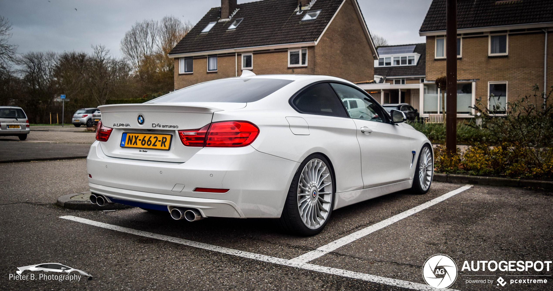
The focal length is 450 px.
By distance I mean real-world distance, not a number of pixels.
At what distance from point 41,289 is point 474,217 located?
4.14m

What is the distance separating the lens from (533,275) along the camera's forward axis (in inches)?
121

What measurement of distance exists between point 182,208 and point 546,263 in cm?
275

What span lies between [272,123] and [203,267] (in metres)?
1.23

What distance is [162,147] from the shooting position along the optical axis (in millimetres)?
3578

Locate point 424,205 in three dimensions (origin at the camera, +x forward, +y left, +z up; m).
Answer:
(5.48, -1.81, -0.74)

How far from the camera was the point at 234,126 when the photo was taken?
3.41 metres

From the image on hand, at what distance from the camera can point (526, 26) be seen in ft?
78.7

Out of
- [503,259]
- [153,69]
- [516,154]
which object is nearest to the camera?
[503,259]

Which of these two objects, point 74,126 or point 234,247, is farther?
point 74,126

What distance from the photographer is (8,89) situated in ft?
129

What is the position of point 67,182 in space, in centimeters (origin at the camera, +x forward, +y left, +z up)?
(708, 330, -59)

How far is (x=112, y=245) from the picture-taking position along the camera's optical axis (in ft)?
12.3

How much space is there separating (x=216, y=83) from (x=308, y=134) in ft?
4.59

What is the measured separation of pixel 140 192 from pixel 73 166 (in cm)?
636

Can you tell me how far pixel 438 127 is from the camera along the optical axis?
16.8 m

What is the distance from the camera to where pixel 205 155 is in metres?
3.37

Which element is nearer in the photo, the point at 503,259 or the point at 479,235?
the point at 503,259

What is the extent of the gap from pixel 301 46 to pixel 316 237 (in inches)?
1080

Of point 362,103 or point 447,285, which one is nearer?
point 447,285

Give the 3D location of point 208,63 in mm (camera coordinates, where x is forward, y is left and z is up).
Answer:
(35812, 5427, 6551)

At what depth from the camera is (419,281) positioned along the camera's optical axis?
2969 mm

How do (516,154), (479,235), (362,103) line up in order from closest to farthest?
(479,235) < (362,103) < (516,154)
